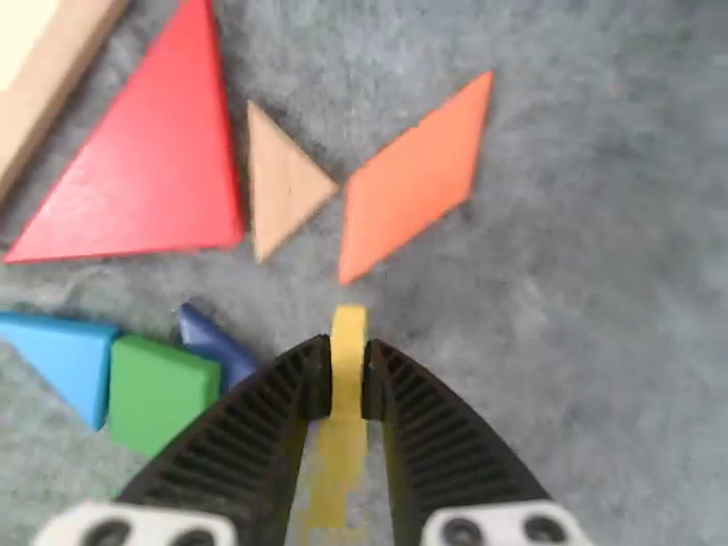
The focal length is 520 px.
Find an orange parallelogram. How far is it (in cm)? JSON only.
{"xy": [415, 175], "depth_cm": 15.5}
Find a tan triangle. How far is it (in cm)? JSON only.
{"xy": [279, 175], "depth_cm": 14.9}
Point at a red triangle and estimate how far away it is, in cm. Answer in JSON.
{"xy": [147, 183], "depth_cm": 14.6}
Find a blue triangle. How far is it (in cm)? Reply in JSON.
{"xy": [63, 353], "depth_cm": 16.0}
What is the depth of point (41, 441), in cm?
17.7
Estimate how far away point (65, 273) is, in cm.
16.1
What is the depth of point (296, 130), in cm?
15.3
